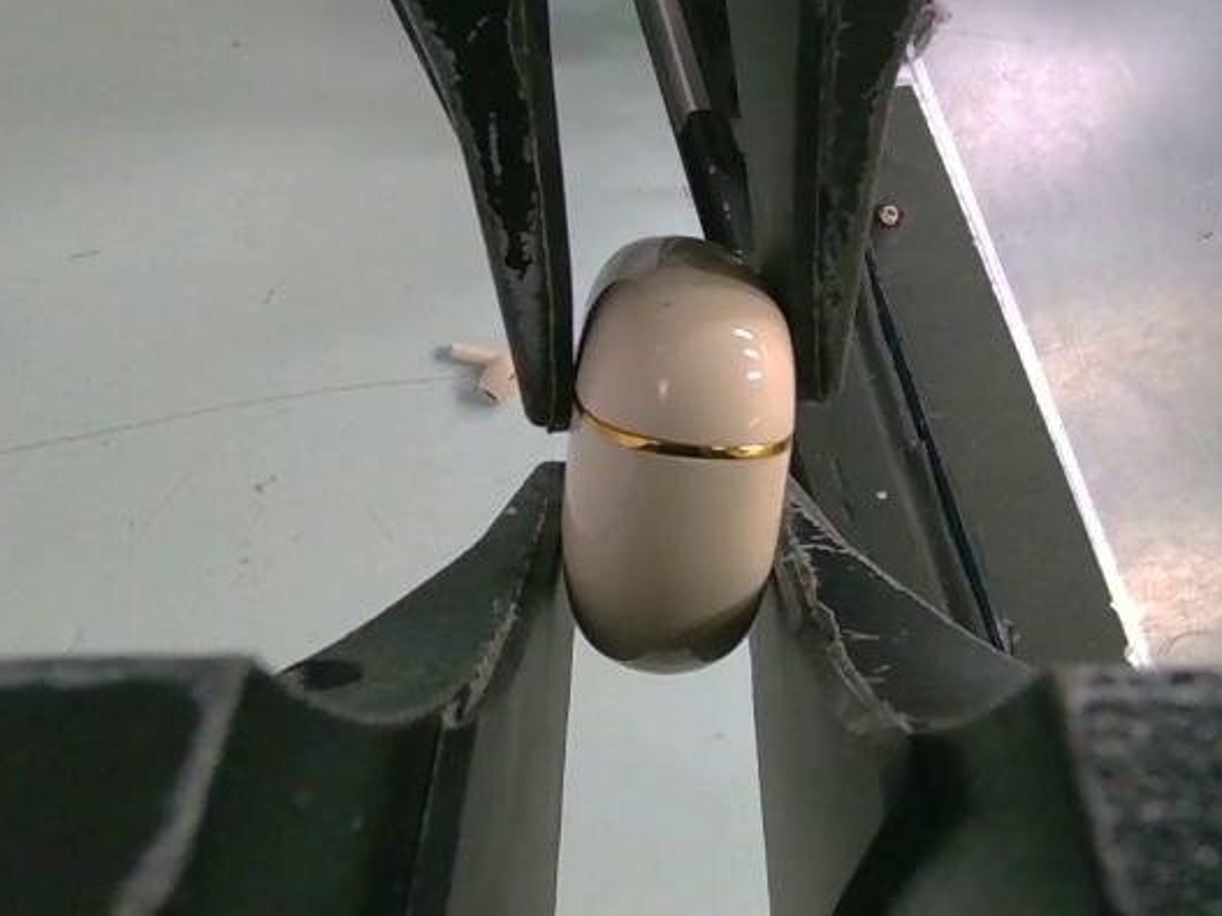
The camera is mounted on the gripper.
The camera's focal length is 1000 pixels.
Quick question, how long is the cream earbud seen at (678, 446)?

0.044 meters

